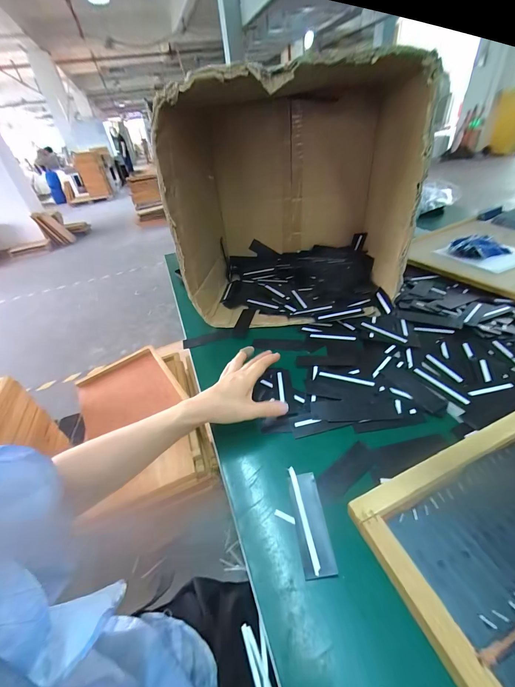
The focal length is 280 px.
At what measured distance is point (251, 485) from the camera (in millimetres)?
320

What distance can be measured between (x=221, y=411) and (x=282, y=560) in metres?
0.160

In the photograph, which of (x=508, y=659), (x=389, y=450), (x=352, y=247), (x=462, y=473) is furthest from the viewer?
(x=352, y=247)

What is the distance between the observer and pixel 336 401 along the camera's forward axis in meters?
0.395

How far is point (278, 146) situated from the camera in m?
0.624

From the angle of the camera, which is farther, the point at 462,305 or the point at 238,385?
the point at 462,305

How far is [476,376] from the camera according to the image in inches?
16.03

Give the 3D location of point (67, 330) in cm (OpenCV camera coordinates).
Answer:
(-152.7, -10.2, 223.6)

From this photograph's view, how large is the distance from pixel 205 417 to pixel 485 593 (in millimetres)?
294

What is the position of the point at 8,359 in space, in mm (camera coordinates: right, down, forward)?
(-1881, 119, 2104)

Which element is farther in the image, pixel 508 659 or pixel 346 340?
pixel 346 340

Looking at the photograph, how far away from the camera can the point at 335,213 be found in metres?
0.689

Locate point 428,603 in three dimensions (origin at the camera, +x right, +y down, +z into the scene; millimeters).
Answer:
(134, 203, 217)

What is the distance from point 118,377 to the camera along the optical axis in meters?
1.082

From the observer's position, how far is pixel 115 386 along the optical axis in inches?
42.03

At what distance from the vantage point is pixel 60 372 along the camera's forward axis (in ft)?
6.620

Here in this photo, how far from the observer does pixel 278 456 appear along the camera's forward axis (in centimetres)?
34.2

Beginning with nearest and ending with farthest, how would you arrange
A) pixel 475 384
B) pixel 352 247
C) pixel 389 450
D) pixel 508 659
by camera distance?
1. pixel 508 659
2. pixel 389 450
3. pixel 475 384
4. pixel 352 247

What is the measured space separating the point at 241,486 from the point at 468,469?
24.6 cm

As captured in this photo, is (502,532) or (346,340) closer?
(502,532)

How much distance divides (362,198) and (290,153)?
0.654 feet

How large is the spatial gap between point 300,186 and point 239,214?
0.549 feet

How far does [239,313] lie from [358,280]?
0.954 ft
